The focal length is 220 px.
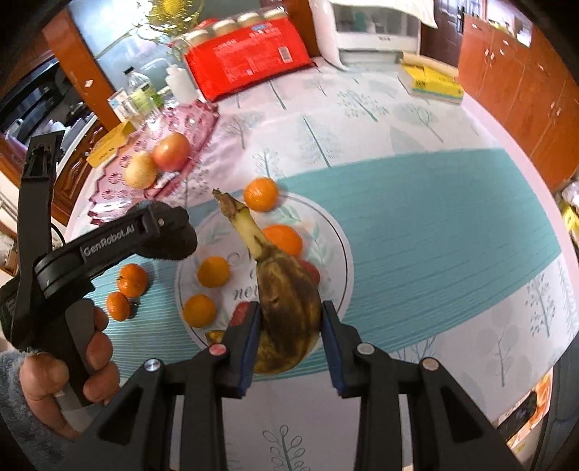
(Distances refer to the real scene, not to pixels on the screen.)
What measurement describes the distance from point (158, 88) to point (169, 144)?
0.421 metres

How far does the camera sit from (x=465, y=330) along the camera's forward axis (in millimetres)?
162

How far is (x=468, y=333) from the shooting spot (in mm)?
160

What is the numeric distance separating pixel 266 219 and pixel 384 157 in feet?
0.600

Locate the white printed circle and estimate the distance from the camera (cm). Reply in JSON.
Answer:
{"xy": [337, 254], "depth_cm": 22.3}

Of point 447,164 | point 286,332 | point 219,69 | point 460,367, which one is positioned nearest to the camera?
point 286,332

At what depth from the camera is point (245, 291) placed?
0.223 metres

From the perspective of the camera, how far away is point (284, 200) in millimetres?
262

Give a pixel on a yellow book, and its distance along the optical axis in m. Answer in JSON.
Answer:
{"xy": [431, 83], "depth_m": 0.286}

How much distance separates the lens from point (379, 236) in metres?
0.223

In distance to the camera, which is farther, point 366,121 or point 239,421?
point 366,121

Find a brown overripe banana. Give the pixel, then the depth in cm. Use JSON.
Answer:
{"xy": [290, 308], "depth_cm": 10.6}

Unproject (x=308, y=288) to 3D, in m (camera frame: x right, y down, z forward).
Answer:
(0.009, 0.020, 0.113)

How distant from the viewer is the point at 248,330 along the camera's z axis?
0.301ft

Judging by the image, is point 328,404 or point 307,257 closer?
point 328,404

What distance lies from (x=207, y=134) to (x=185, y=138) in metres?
0.087

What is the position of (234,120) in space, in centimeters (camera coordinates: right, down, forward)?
(-10.9, -24.9, 36.7)

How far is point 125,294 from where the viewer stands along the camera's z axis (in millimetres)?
218

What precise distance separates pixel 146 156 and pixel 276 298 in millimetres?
346

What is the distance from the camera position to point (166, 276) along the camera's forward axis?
24.8 cm
